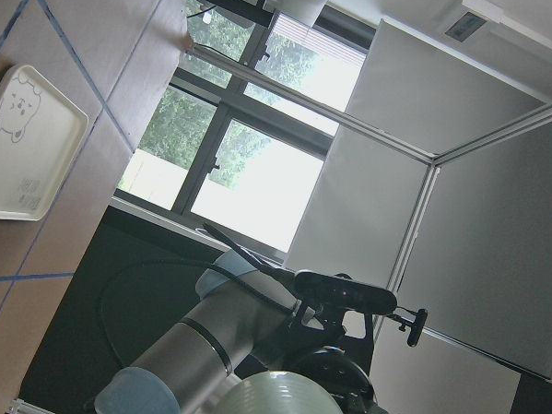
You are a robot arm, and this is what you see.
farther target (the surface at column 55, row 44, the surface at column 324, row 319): surface at column 55, row 44
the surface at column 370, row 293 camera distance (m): 0.429
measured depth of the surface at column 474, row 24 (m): 2.448
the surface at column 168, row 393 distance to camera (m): 0.391
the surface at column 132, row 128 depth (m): 1.194
